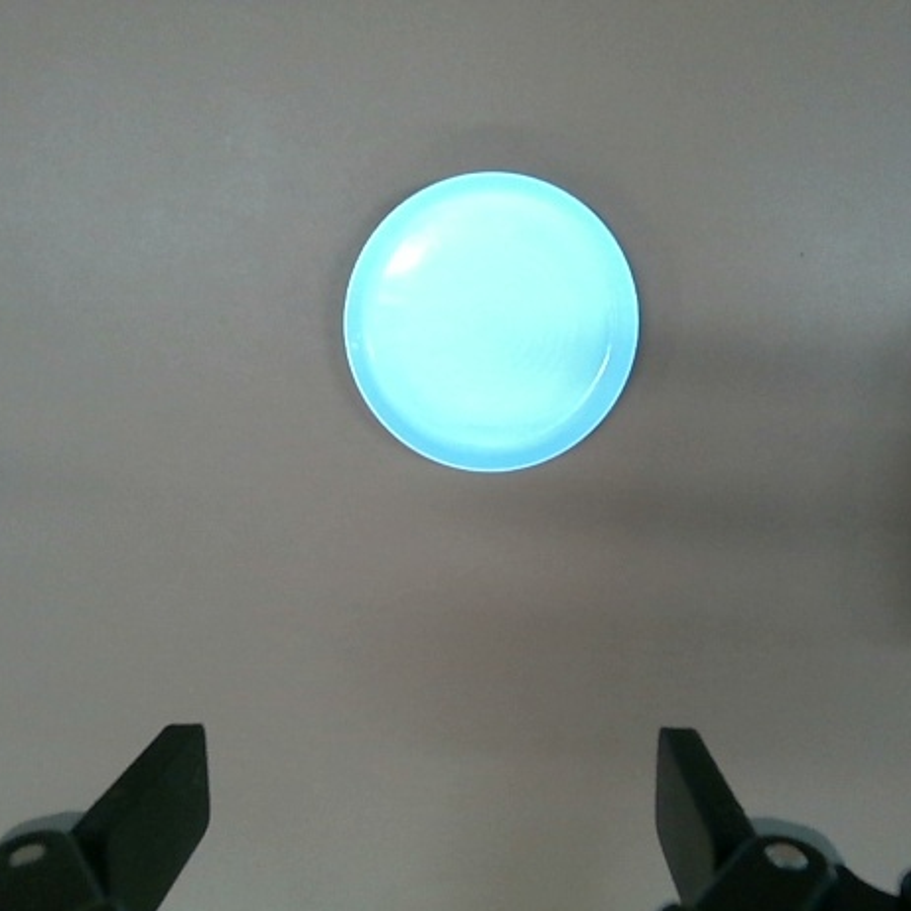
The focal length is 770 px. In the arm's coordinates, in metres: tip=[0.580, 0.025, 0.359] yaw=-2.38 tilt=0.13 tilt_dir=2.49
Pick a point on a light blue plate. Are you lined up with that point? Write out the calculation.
Light blue plate: pixel (493, 314)
Going straight down, the gripper lands at: (452, 463)
Offset right in the image ≈ 0.030 m
Offset up in the image ≈ 0.095 m
Image right, in the arm's axes = (cos(yaw), sin(yaw)) = (cos(-2.38), sin(-2.38)) = (-0.724, -0.690)
Image up, in the arm's axes = (-sin(yaw), cos(yaw)) = (0.690, -0.724)
Move = offset right × image right + offset up × image up = 0.030 × (-0.724, -0.690) + 0.095 × (0.690, -0.724) = (0.044, -0.089) m
Goal = tip + move = (0.580, 0.025) + (0.044, -0.089) = (0.624, -0.064) m
Length of the move = √(0.044² + (-0.089)²) = 0.099 m
Lined up (within 0.02 m)? 0.099 ≥ 0.02, so no
